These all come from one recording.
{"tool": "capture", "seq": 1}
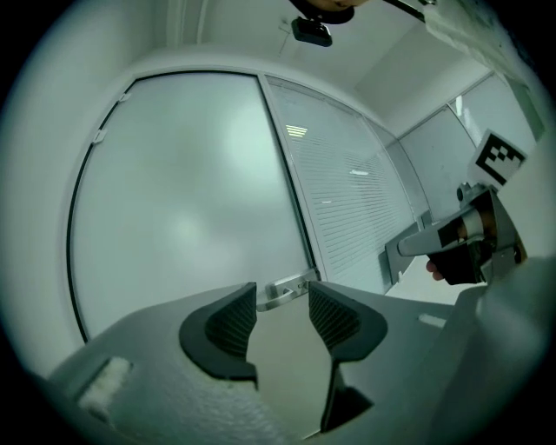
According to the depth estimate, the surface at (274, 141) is 523 millimetres from the camera.
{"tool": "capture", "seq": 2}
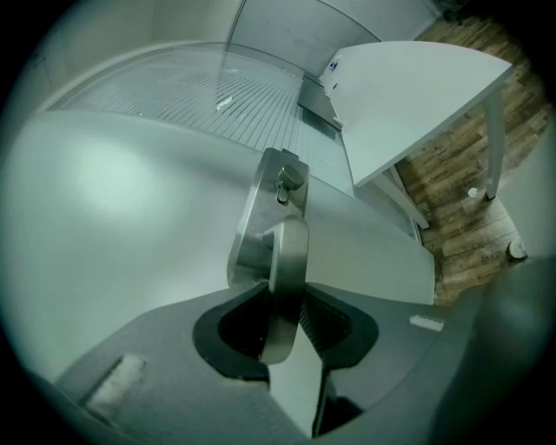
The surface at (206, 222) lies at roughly 190 millimetres from the camera.
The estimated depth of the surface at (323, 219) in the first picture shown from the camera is 501 millimetres.
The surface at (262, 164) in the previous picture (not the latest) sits 467 millimetres from the camera.
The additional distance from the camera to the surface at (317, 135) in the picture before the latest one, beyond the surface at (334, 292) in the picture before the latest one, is 581 millimetres.
